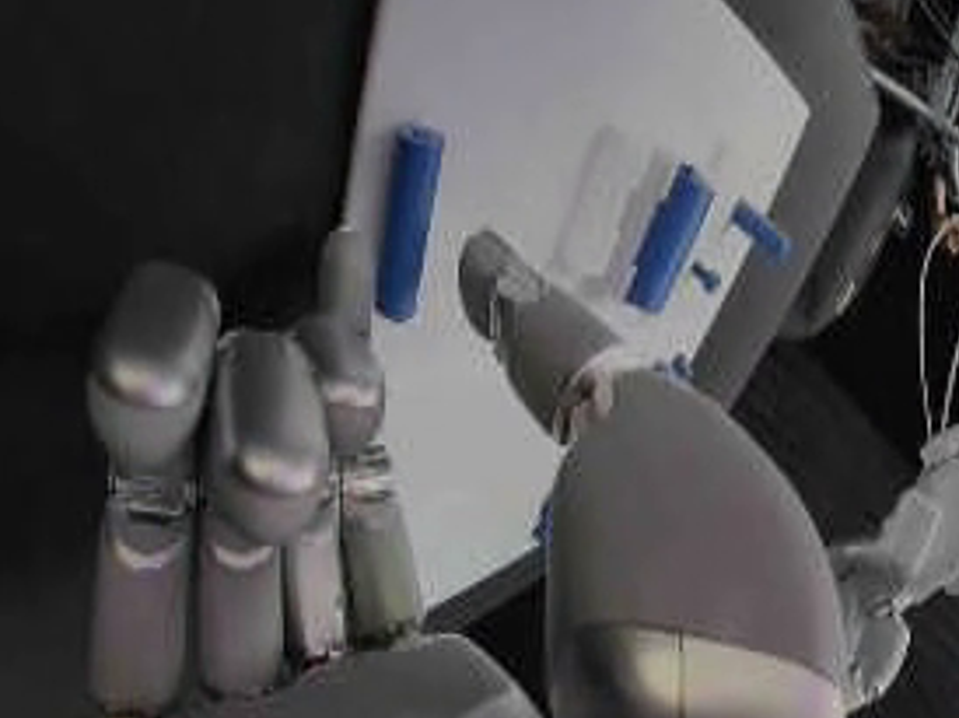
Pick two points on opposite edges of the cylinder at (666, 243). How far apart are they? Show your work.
Real size: about 6.0 cm
Edges: (638, 305), (698, 175)
Apparent size = sqrt((698 - 638)^2 + (305 - 175)^2) = 143 px
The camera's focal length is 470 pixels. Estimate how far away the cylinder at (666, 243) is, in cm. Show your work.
Distance = focal length * real size / apparent size = 470 * 6.0 / 143 = 19.7 cm
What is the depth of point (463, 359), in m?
0.208
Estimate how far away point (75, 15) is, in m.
0.075
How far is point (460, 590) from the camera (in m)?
0.387
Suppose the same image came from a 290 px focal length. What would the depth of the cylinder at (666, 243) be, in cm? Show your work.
Distance = focal length * real size / apparent size = 290 * 6.0 / 143 = 12.2 cm
